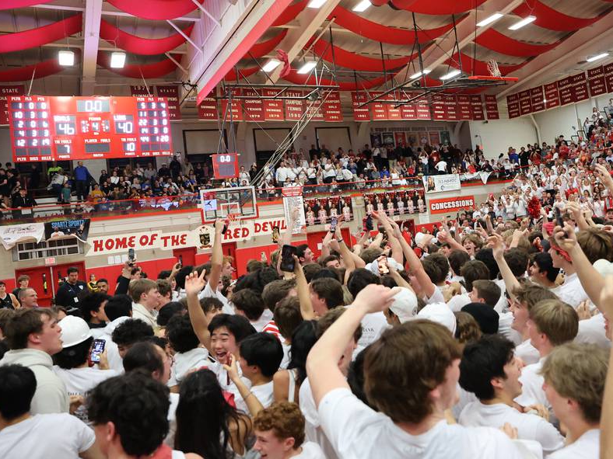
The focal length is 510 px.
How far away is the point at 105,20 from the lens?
15219 millimetres

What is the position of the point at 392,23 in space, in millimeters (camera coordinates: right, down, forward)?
(3279, -7862, 19469)

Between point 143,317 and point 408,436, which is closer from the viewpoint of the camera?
point 408,436

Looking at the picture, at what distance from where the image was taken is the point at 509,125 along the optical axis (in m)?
28.5

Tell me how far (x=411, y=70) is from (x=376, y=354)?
22956mm

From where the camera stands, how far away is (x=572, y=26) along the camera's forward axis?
20.0 meters

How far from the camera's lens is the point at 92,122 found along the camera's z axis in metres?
13.1

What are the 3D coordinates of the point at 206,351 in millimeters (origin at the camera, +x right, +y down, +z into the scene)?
(-712, 870, 3635)

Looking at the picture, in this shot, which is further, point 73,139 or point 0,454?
point 73,139

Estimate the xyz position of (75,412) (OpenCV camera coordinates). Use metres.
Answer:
(-1.40, 1.11, 3.10)

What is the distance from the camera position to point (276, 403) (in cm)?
222

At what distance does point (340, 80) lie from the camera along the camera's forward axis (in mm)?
23047

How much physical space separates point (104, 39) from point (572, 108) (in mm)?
23357

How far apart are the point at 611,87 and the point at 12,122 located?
23.2 m

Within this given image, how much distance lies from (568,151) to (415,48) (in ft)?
25.9

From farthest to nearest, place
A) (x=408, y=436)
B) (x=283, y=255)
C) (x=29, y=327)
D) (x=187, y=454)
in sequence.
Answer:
1. (x=283, y=255)
2. (x=29, y=327)
3. (x=187, y=454)
4. (x=408, y=436)

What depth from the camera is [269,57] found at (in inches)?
742

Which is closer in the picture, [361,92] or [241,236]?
[241,236]

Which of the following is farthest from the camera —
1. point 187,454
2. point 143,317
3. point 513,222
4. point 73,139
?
point 73,139

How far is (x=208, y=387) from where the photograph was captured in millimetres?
2418

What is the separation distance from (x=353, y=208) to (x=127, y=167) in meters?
8.71

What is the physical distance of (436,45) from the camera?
65.5 ft

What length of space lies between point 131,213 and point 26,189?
4.49 metres
